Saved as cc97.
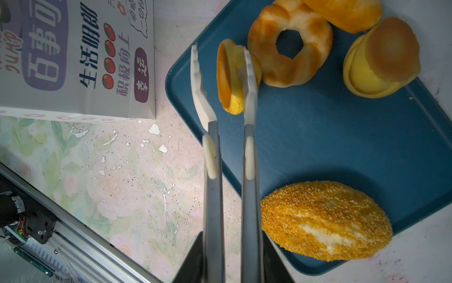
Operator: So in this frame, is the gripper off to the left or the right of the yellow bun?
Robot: Left.
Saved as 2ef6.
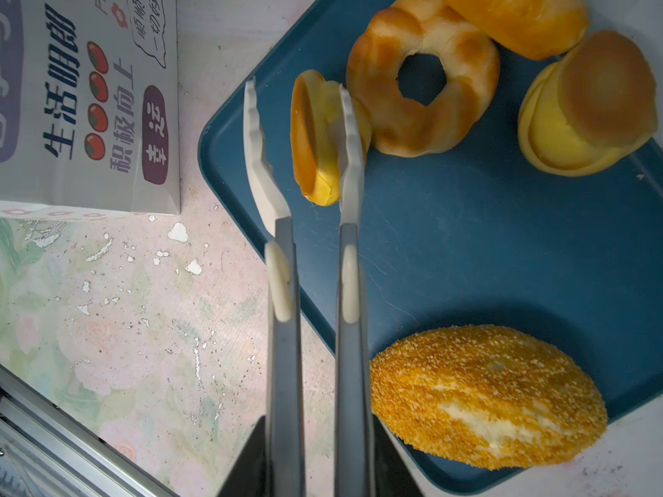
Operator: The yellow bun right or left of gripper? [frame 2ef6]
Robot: Right.
